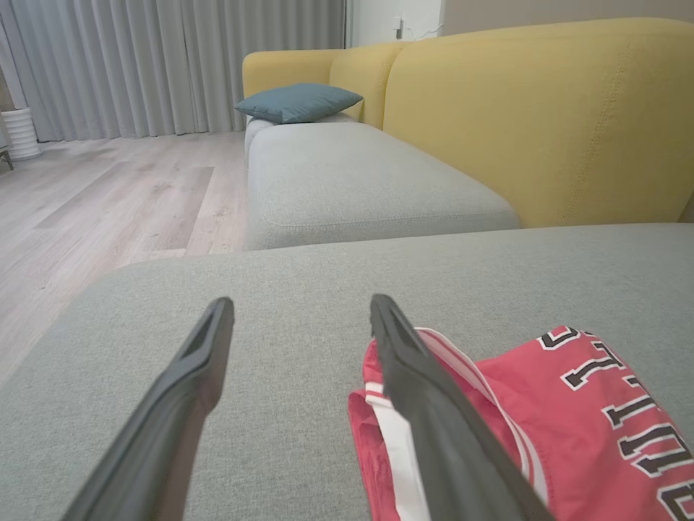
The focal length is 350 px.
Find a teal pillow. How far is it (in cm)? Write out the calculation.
Location: (304, 102)
Endpoints: (235, 106), (360, 100)
Span in pixels = √((360 − 235)² + (106 − 100)²) = 125 px
Actual span ≈ 63.9 cm
Depth = focal length × actual span ÷ span in pixels = 350 × 63.9 ÷ 125 = 178.9 cm
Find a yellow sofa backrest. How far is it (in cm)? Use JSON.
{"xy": [575, 111], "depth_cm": 62.0}
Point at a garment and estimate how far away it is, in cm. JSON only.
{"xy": [587, 435], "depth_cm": 19.5}
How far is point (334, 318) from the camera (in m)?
0.35
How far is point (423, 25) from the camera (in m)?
1.78
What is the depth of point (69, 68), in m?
3.11
